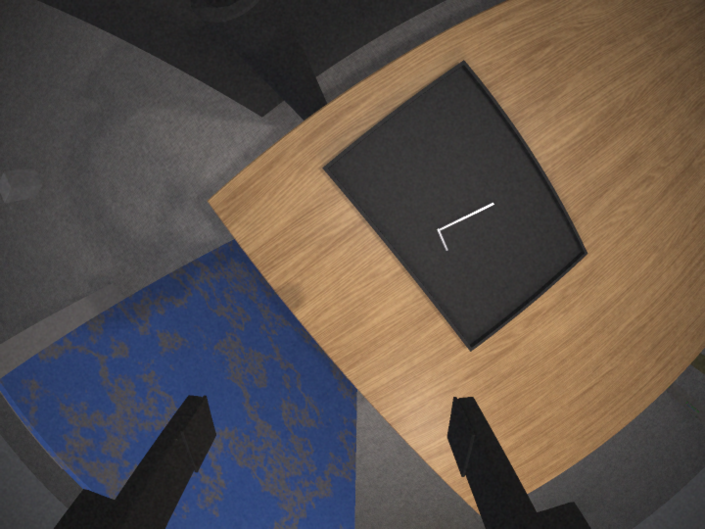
If I drew a straight line from the point at x=90, y=198 to the hex key near x=458, y=220, how long would it be?
roughly 1.663 m
How far does the camera sit from the hex key near x=458, y=220?
roughly 0.325 m
Which of the two, the tray near x=448, y=180 or the point at x=352, y=429, is further from the camera?
the point at x=352, y=429
Looking at this photo, would you say the point at x=90, y=198 is nearer to the camera than the point at x=321, y=492? Answer yes or no.
no
What's the camera depth reading for the point at x=0, y=352?
roughly 0.643 m
